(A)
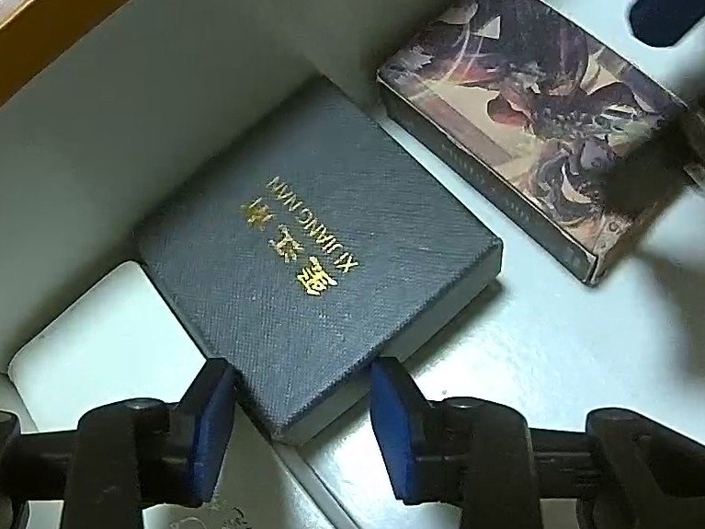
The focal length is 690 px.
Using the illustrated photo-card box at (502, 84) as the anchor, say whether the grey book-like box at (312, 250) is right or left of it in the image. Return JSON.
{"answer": "left"}
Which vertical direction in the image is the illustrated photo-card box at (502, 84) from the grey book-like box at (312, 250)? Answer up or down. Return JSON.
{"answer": "up"}
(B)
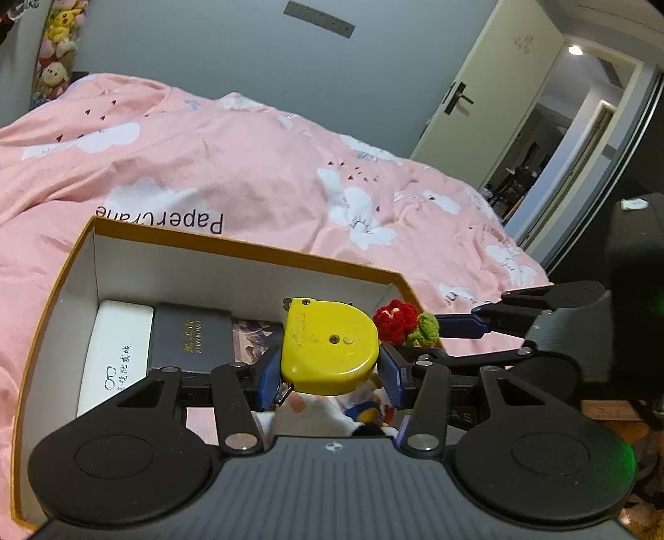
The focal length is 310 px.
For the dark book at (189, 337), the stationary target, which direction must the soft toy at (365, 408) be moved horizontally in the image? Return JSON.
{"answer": "left"}
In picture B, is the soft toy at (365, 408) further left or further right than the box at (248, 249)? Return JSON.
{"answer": "right"}
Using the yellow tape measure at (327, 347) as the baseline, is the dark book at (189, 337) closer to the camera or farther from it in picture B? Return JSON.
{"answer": "farther"}
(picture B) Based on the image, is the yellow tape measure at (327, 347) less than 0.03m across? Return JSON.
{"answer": false}
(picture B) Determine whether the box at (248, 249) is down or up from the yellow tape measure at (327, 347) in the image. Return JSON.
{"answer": "up"}
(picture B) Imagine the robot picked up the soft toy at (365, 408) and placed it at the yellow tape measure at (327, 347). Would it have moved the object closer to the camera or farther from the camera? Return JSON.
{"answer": "closer"}
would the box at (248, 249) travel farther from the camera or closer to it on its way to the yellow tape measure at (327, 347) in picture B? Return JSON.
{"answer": "closer"}
